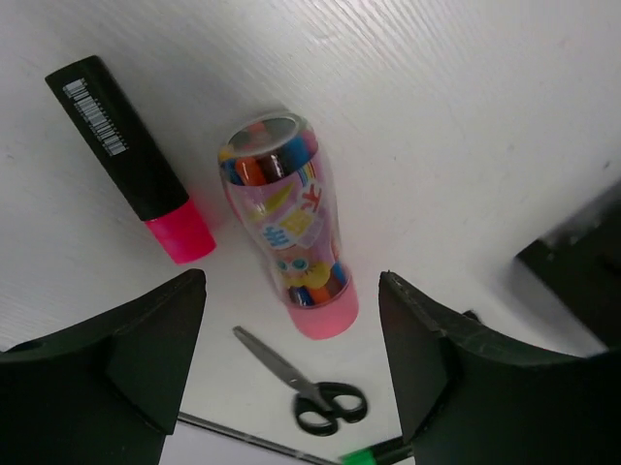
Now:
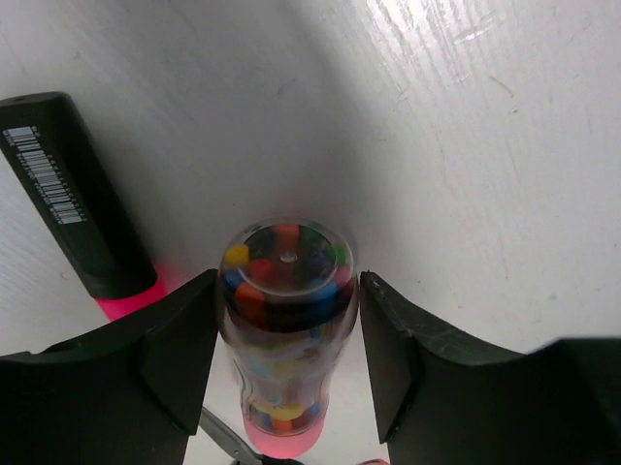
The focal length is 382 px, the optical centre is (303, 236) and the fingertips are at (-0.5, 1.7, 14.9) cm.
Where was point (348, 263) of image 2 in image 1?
[311, 131]
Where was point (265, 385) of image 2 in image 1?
[287, 252]
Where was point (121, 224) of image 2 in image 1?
[153, 151]
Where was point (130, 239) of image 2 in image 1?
[162, 164]
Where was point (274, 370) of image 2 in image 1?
[287, 227]
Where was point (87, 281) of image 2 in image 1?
[136, 204]
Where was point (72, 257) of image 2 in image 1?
[122, 184]
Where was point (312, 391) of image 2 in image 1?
[329, 247]
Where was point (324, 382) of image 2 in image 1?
[335, 240]
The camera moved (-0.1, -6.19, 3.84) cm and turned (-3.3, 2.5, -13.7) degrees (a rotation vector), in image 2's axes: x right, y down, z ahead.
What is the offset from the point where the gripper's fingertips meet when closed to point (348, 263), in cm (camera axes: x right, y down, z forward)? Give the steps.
Match in image 1: (311, 131)
Lens distortion: small
With the camera's turn undone = (311, 131) rotated by (3.3, -2.5, 13.7) degrees = (322, 110)
Shift in y = 110 - 263 = -153 px
Pixels from centre = 110 - 236 = -126 px
Depth = (focal length · move down - pixels from centre · move ahead) / shift = (382 · (-6.19) - (-126) · 3.84) / (-153) = (-2364.58 - (-483.84)) / (-153) = -1880.74 / (-153) = 12.3 cm
Right of the camera = (x - centre x) · depth / focal length = (348 - 303) · 12.3 / 382 = 1.4 cm
Down from the camera = (y - centre y) · depth / focal length = (263 - 236) · 12.3 / 382 = 0.9 cm
From the fingertips = (right, down, depth) - fingertips = (1.4, 0.9, 12.3) - (-0.5, 1.7, 14.9) = (1.9, -0.8, -2.6) cm
Between the fingers? no
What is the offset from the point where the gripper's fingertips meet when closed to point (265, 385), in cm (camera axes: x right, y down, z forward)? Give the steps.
Match in image 1: (287, 252)
Lens distortion: small
With the camera's turn undone = (287, 252) rotated by (3.3, -2.5, 13.7) degrees = (270, 224)
Shift in y = 224 - 385 = -161 px
Pixels from centre = 224 - 236 = -12 px
Depth = (focal length · move down - pixels from centre · move ahead) / shift = (382 · (-6.19) - (-12) · 3.84) / (-161) = (-2364.58 - (-46.08)) / (-161) = -2318.5 / (-161) = 14.4 cm
Right of the camera = (x - centre x) · depth / focal length = (265 - 303) · 14.4 / 382 = -1.4 cm
Down from the camera = (y - centre y) · depth / focal length = (385 - 236) · 14.4 / 382 = 5.6 cm
From the fingertips = (right, down, depth) - fingertips = (-1.4, 5.6, 14.4) - (-0.5, 1.7, 14.9) = (-0.9, 3.9, -0.5) cm
Between the fingers? no
